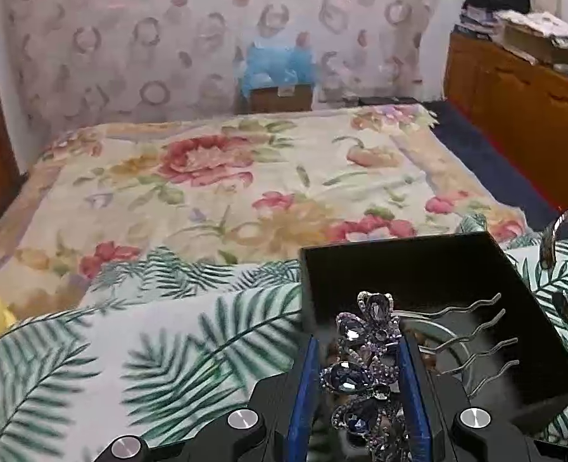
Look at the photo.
What's the distance to point x=520, y=111 from the camera position in centimetres?
Answer: 146.3 cm
Which is farther out, point x=315, y=115 or point x=537, y=379?
Answer: point x=315, y=115
Is the distance from the camera to point x=241, y=297 greater than the distance to point x=94, y=234?
Answer: no
